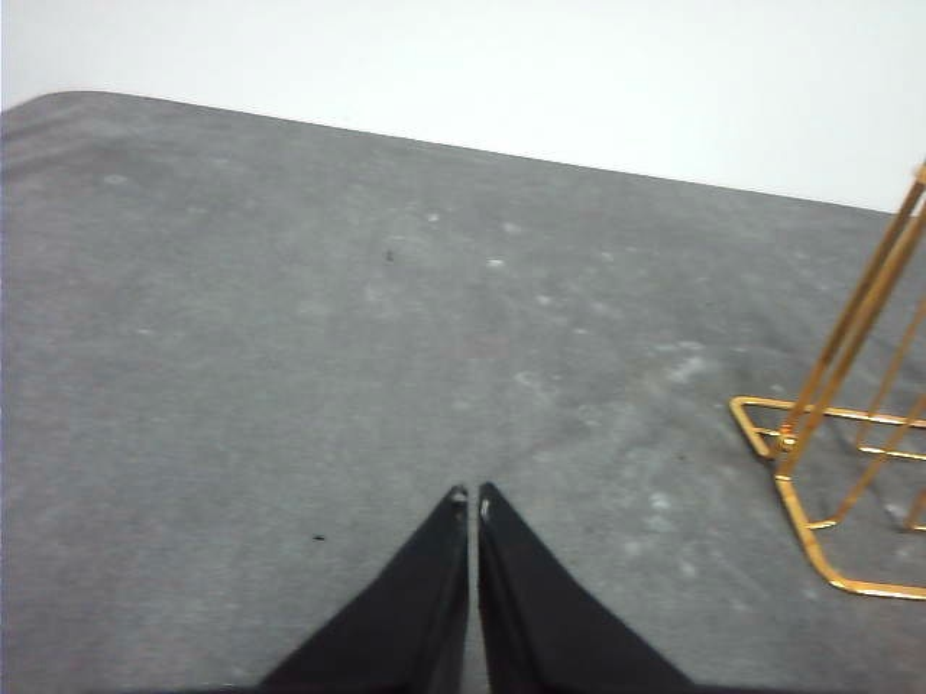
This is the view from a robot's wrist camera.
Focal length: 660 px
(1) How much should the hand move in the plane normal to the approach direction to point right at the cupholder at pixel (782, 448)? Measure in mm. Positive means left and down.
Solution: -159, 98
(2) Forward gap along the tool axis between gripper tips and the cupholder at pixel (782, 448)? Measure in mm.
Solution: 197
